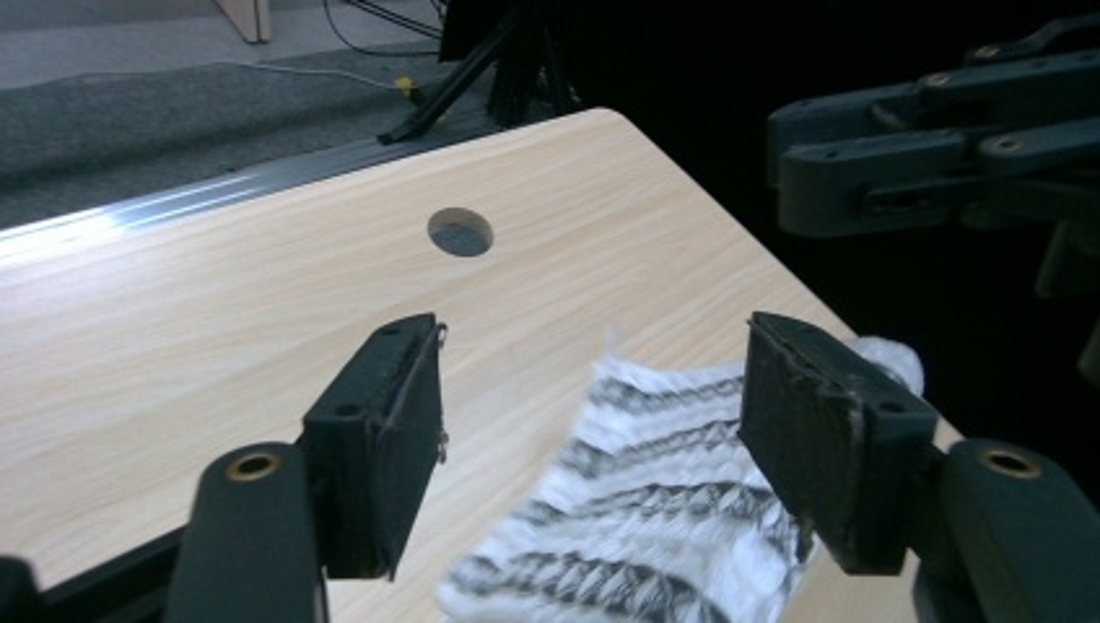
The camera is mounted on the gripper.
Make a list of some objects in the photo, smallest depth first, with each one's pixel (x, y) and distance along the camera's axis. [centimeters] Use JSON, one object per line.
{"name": "striped white cloth", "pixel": [652, 507], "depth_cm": 32.2}
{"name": "black tripod", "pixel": [522, 45], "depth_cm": 132.4}

